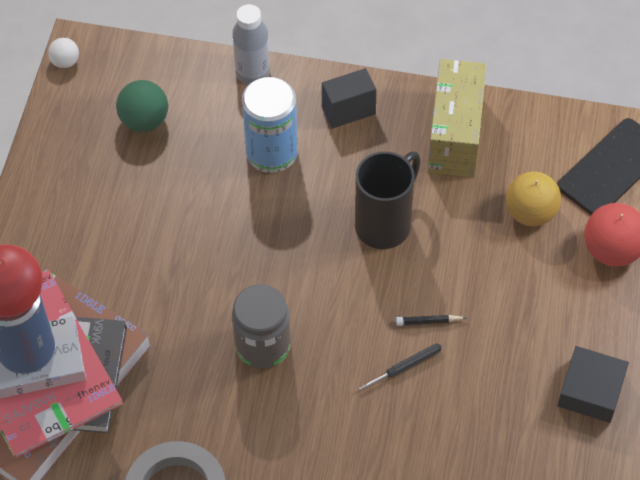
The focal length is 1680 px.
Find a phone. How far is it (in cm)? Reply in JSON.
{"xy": [605, 169], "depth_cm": 212.2}
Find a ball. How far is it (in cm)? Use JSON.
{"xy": [142, 106], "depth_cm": 211.5}
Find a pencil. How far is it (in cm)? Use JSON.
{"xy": [427, 319], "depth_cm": 201.2}
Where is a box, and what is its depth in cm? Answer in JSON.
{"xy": [348, 98], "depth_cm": 212.4}
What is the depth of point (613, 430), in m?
1.95
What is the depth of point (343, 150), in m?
2.15
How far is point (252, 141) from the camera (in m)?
2.08
